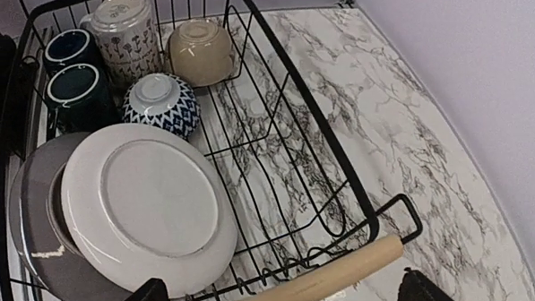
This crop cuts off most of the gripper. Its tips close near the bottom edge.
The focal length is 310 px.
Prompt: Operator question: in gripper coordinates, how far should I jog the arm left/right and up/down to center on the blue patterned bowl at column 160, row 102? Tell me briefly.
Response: You'd move 144 mm left and 27 mm down.

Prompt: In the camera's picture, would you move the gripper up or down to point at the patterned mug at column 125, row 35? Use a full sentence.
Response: In my own camera frame, to point at the patterned mug at column 125, row 35 I have to go up.

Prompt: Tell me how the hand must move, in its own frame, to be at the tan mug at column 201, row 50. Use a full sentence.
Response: The hand-frame displacement from the fingertips to the tan mug at column 201, row 50 is 108 mm left, 21 mm up and 367 mm forward.

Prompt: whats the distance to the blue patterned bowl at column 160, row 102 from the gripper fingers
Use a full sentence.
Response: The distance from the fingertips to the blue patterned bowl is 318 mm.

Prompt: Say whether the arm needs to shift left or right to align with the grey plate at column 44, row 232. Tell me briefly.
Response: The grey plate is positioned to the gripper's left.

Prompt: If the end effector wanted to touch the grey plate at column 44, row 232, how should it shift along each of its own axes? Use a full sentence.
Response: The gripper should go 210 mm left, 79 mm down and 95 mm forward.

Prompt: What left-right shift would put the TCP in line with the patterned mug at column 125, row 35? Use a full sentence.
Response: Relative to the jaws, the side-to-side position of the patterned mug at column 125, row 35 is 192 mm left.

